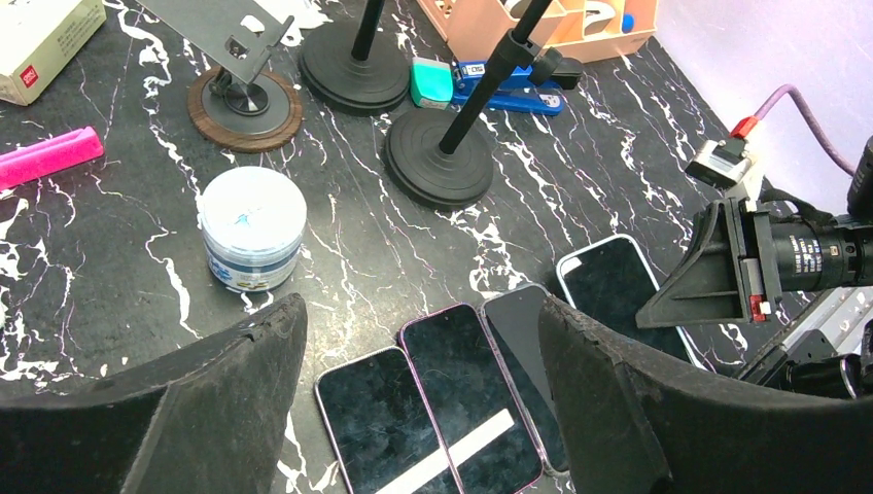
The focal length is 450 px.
Operator: Report the distance the wooden disc lies ahead of the fingertips along the gripper's heading. Round it. Tell me briefly.
Robot: 22 cm ahead.
Operator: The phone at (470,403) within 40 cm of the fingers' ends?
Robot: yes
Operator: In order to align with the wooden disc, should the arm translate left or right? Tell me briefly.
Robot: It's left for the wooden disc.
